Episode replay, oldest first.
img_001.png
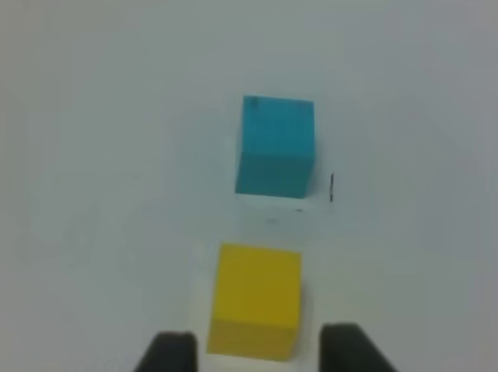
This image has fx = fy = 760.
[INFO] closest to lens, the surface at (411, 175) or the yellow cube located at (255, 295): yellow cube located at (255, 295)
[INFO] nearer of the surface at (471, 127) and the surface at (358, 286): surface at (358, 286)
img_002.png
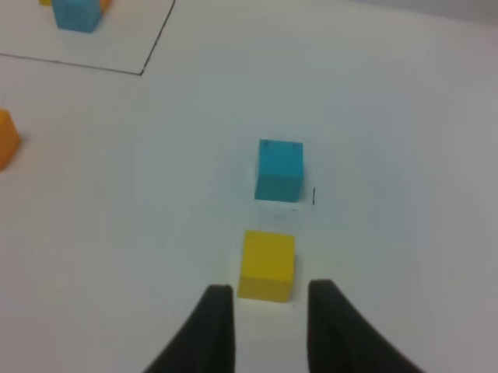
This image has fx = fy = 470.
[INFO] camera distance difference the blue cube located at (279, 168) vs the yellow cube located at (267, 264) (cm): 5
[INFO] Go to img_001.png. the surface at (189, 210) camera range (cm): 42
